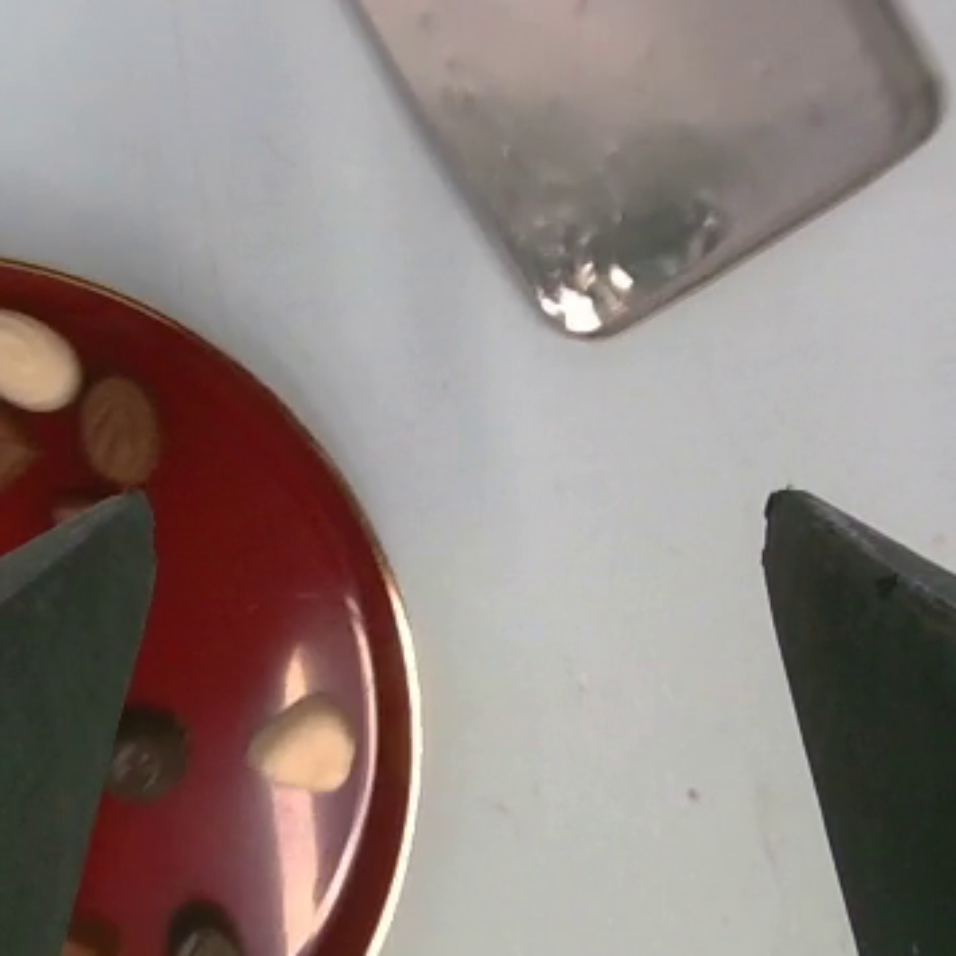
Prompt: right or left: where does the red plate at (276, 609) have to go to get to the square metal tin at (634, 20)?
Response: Right

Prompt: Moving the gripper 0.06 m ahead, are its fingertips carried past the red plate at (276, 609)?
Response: No

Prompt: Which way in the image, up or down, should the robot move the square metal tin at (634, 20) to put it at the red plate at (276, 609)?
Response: Down

